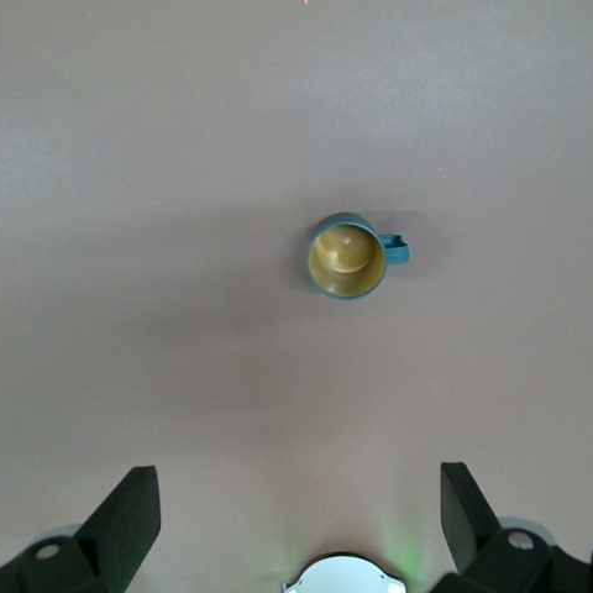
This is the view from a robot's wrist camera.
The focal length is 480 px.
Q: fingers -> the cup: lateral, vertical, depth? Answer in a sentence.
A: I'd say 0.035 m to the right, 0.062 m up and 0.417 m forward.
